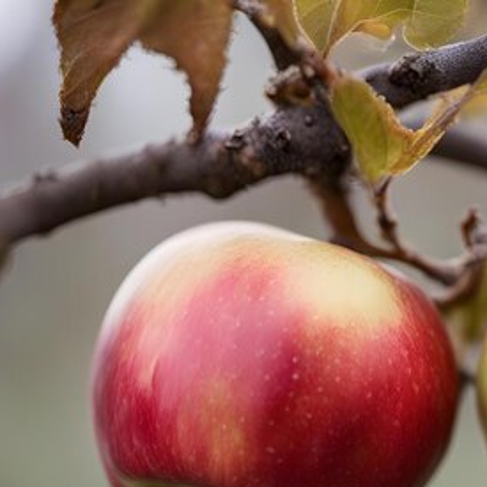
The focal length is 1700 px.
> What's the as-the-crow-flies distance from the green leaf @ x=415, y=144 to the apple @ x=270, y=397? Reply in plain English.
~6.1 cm
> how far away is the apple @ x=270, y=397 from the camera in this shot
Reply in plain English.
Roughly 34.9 cm from the viewpoint.
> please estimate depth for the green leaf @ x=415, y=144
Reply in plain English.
Roughly 33.5 cm.
